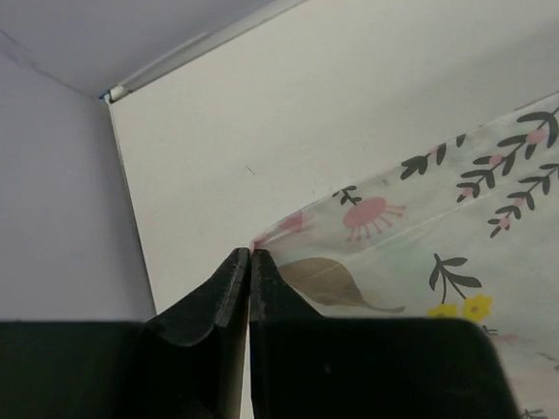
Operator: Depth of the surface at (x=40, y=273) from the viewer?
Robot: 41.3 cm.
Operator: At what distance from the camera does the surface at (x=340, y=94) appear?
Robot: 49.0 cm.
Operator: Estimate the camera's range to the surface at (x=175, y=159).
Robot: 56.1 cm.
Operator: From the camera's point of view, is the surface at (x=427, y=344) more than 7 cm away?
Robot: Nope.
